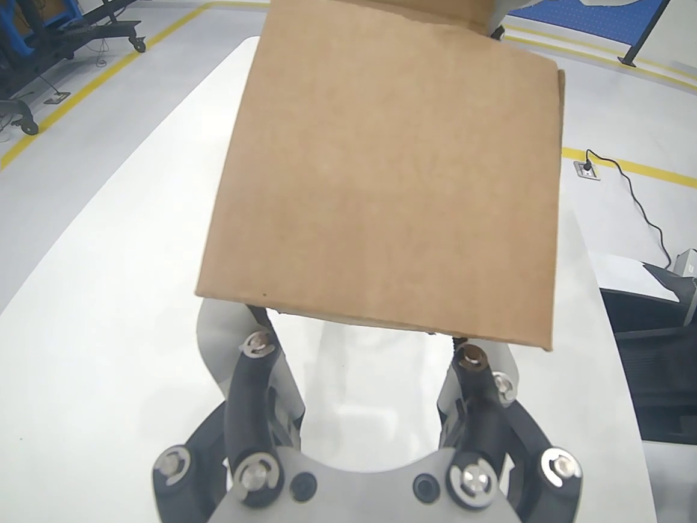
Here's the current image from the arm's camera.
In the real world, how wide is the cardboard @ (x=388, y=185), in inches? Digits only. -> 3.6
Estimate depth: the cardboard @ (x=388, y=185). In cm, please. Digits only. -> 7.4
